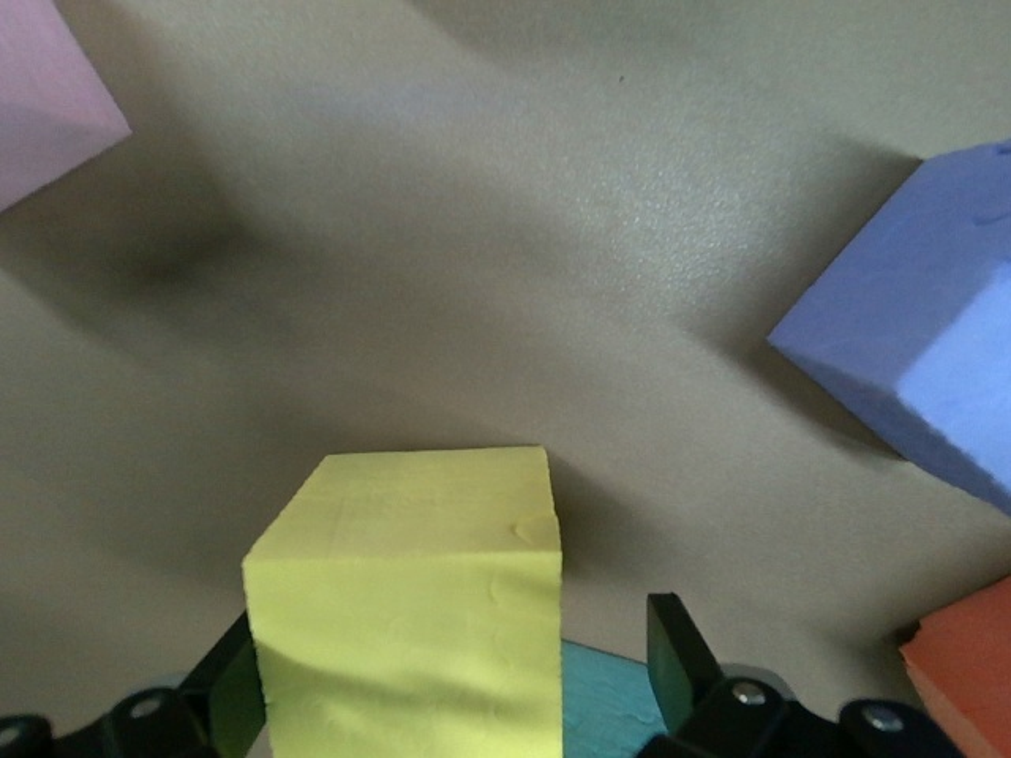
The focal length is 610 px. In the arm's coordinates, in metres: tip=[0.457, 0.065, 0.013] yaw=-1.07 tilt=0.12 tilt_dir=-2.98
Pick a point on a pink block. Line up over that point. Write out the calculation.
Pink block: at (60, 117)
Going straight down, the gripper lands at: (469, 603)
Gap right in the image ≈ -0.104 m
Gap up in the image ≈ 0.127 m
Image right, in the arm's axes = (cos(yaw), sin(yaw)) = (cos(-1.07), sin(-1.07)) = (0.480, -0.877)
Image up, in the arm's axes = (-sin(yaw), cos(yaw)) = (0.877, 0.480)
Move = gap right × image right + gap up × image up = -0.104 × (0.480, -0.877) + 0.127 × (0.877, 0.480) = (0.061, 0.152) m
Target = tip + move = (0.457, 0.065) + (0.061, 0.152) = (0.518, 0.217) m
Distance to move = √(0.061² + 0.152²) = 0.164 m
Lined up already (within 0.02 m)? 0.164 ≥ 0.02, so no
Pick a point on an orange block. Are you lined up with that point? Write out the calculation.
Orange block: at (956, 656)
Going straight down, the gripper lands at: (469, 603)
Gap right in the image ≈ 0.134 m
Gap up in the image ≈ -0.018 m
Image right, in the arm's axes = (cos(yaw), sin(yaw)) = (cos(-1.07), sin(-1.07)) = (0.480, -0.877)
Image up, in the arm's axes = (-sin(yaw), cos(yaw)) = (0.877, 0.480)
Move = gap right × image right + gap up × image up = 0.134 × (0.480, -0.877) + (-0.018) × (0.877, 0.480) = (0.049, -0.126) m
Target = tip + move = (0.457, 0.065) + (0.049, -0.126) = (0.506, -0.061) m
Distance to move = √(0.049² + (-0.126)²) = 0.135 m
Lined up (within 0.02 m)? 0.135 ≥ 0.02, so no
